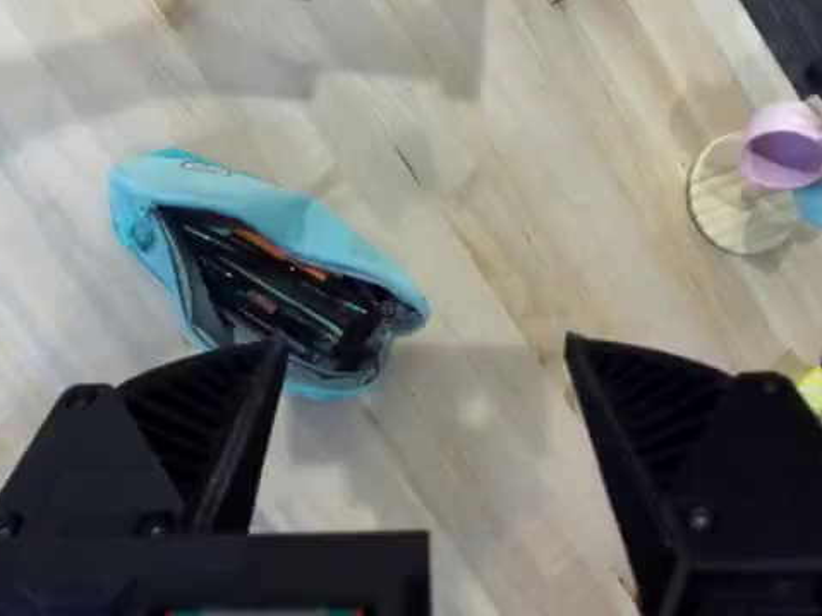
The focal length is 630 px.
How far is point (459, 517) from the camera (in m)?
0.485
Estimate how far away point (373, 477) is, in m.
0.477
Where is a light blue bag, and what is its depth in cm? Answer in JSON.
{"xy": [261, 290], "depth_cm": 43.5}
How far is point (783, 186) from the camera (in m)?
0.443
